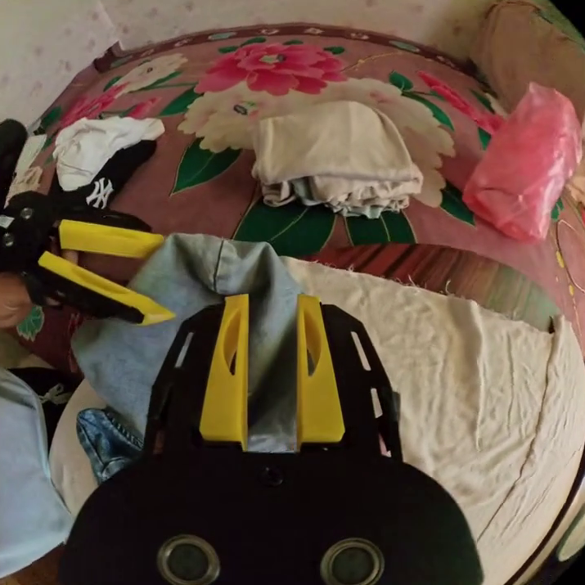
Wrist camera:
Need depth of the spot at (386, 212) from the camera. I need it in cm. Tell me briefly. From the lens, the spot at (386, 212) is about 38.0 cm away.
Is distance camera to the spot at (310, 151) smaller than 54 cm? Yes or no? yes
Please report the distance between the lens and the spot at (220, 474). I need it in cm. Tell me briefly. Looking through the camera, the spot at (220, 474) is about 4.2 cm away.
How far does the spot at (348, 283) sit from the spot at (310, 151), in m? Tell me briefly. The spot at (310, 151) and the spot at (348, 283) sit about 0.191 m from each other.
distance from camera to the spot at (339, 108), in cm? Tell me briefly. The depth of the spot at (339, 108) is 29.4 cm.
